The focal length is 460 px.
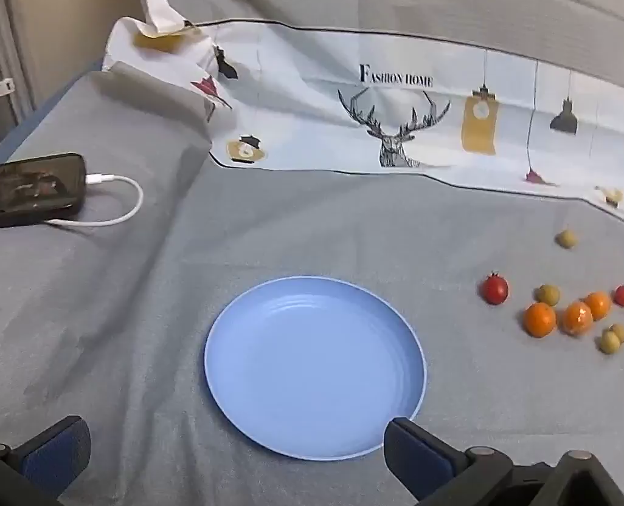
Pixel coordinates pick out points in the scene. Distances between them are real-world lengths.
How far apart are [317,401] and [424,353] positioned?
12.5 centimetres

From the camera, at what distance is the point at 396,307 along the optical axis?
0.48 metres

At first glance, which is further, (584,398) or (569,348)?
(569,348)

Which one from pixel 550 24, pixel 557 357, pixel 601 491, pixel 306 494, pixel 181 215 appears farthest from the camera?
pixel 550 24

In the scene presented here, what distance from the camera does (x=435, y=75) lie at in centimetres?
68.2

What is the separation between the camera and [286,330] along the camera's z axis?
425 mm

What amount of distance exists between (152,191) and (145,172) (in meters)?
0.02

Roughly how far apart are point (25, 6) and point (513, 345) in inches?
43.81

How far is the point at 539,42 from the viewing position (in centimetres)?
63.5

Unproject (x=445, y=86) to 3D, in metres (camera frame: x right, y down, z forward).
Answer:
(0.225, -0.276, 0.691)

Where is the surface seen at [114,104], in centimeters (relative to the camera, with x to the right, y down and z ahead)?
(-20.4, -16.5, 43.4)

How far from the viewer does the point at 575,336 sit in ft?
1.54

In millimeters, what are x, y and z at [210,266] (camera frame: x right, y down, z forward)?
(-111, 14, 489)

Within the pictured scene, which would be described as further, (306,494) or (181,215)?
(181,215)

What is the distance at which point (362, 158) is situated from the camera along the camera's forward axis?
0.70 m

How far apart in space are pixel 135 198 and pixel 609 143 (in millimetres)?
803

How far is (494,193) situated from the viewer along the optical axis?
0.65 metres

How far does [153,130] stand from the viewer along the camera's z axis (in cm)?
45.2

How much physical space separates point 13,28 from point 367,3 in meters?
0.74

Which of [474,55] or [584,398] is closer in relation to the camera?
[584,398]

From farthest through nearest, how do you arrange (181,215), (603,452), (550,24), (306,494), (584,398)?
1. (550,24)
2. (181,215)
3. (584,398)
4. (603,452)
5. (306,494)

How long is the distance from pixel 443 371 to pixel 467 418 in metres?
0.06

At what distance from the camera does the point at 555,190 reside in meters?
0.66
